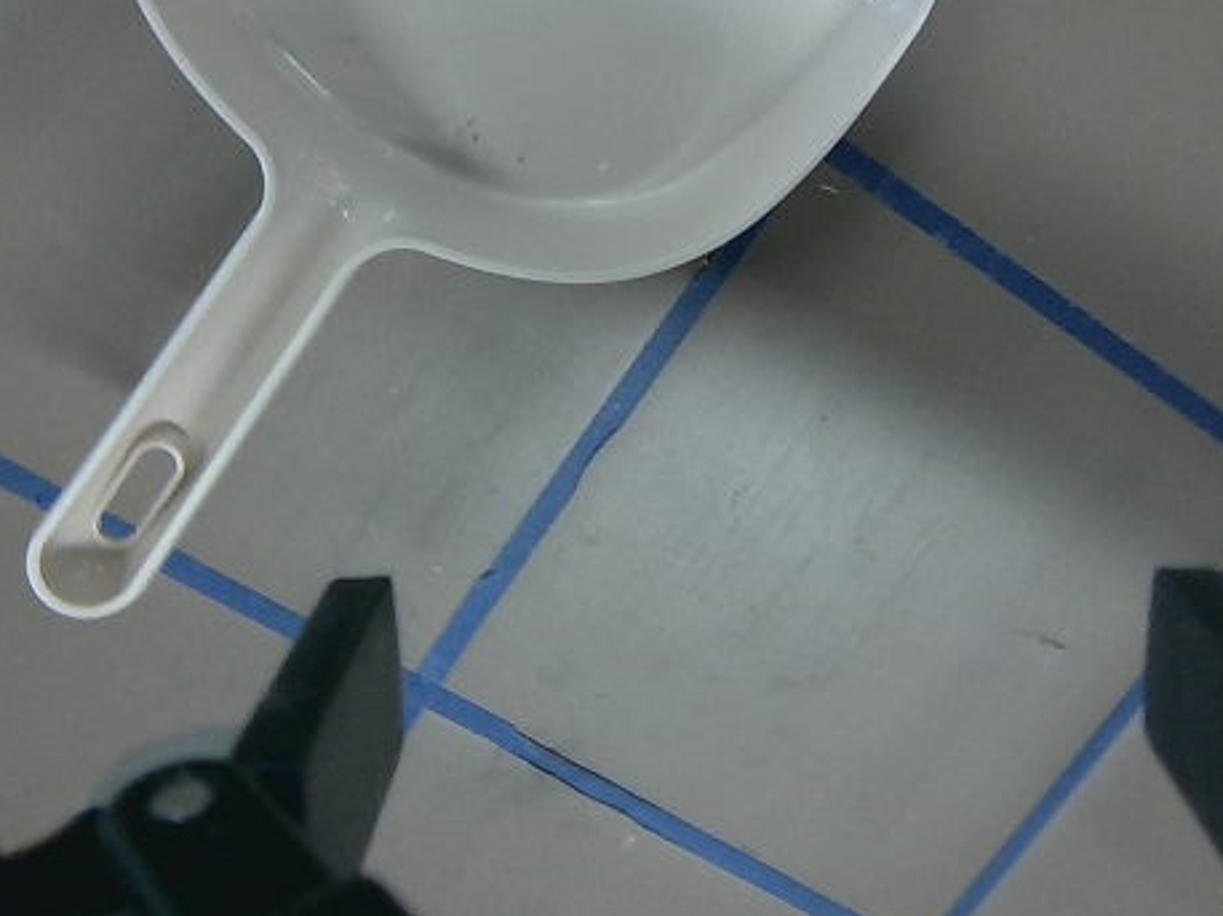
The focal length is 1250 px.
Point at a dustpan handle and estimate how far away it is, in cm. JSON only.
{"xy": [236, 345], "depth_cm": 34.5}
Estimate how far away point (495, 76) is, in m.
0.393
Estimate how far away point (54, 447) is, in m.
0.407
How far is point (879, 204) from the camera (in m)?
0.422
